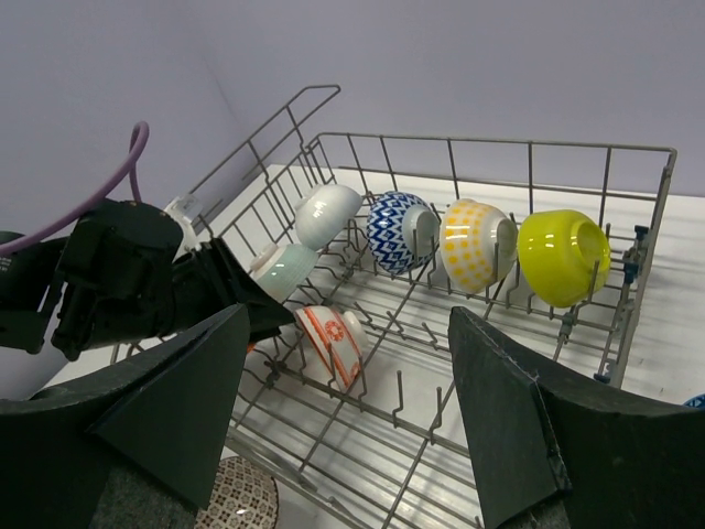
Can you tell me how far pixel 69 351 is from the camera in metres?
0.32

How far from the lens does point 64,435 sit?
59mm

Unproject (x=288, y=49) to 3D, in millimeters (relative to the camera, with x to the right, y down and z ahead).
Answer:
(-132, -386, 780)

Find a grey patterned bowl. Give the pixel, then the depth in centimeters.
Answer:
(226, 496), 43.5 centimeters

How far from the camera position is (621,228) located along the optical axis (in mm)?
593

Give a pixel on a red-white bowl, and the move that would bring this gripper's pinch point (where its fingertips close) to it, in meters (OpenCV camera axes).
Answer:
(331, 335), offset (-0.028, 0.064, 0.337)

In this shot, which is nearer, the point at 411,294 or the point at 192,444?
the point at 192,444

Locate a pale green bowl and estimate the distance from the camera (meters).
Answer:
[283, 270], 0.574 meters

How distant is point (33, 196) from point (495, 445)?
2.798 feet

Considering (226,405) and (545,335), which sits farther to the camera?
(545,335)

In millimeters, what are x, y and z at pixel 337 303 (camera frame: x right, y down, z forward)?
(-33, 60, 630)

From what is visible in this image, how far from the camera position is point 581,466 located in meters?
0.06

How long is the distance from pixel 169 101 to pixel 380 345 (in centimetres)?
66.4

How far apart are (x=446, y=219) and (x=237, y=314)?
16.15 inches

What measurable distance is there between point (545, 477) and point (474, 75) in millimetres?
665

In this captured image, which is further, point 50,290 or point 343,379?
point 343,379

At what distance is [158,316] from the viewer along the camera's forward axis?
14.09 inches

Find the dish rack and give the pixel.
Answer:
(497,144)

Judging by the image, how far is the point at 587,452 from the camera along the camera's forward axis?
0.186 ft

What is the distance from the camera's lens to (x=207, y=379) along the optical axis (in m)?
0.11

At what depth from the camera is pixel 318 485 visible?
466 mm
